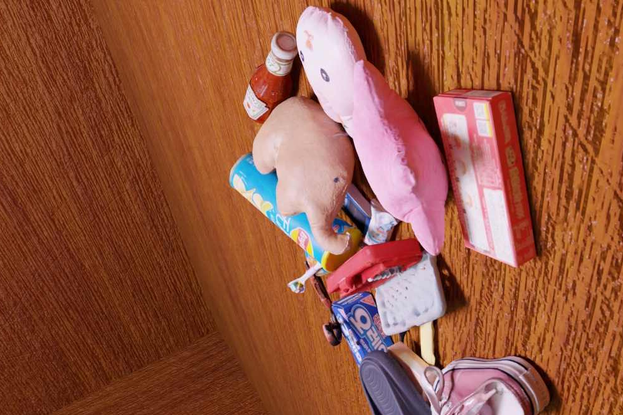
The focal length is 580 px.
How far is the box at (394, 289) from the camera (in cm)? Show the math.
Endpoints: (326, 290), (442, 290)
True span: about 14.7 cm
Apparent span = 442 - 326 = 116 px
Distance = focal length * true span / apparent span = 580 * 14.7 / 116 = 73.5 cm
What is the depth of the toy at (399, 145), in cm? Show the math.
Endpoints: (353, 84), (444, 236)
True span: about 17.5 cm
Apparent span = sqrt((444 - 353)^2 + (236 - 84)^2) = 177 px
Distance = focal length * true span / apparent span = 580 * 17.5 / 177 = 57.3 cm
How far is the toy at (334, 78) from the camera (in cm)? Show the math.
Endpoints: (306, 8), (351, 135)
True span: about 15.2 cm
Apparent span = sqrt((351 - 306)^2 + (135 - 8)^2) = 135 px
Distance = focal length * true span / apparent span = 580 * 15.2 / 135 = 65.3 cm
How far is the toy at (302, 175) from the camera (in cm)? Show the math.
Endpoints: (277, 106), (351, 248)
True span: about 20.7 cm
Apparent span = sqrt((351 - 277)^2 + (248 - 106)^2) = 160 px
Distance = focal length * true span / apparent span = 580 * 20.7 / 160 = 75.0 cm
